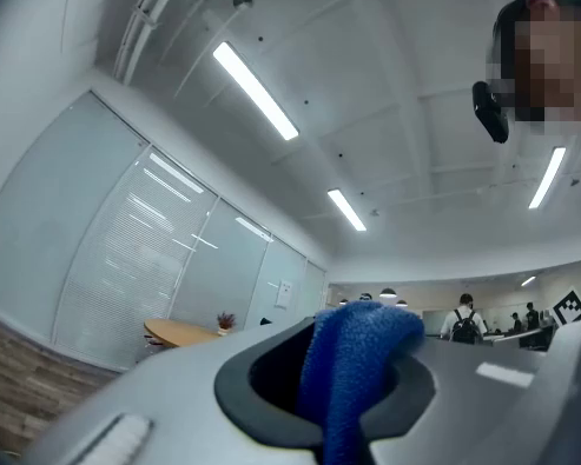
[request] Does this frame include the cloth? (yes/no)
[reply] Yes
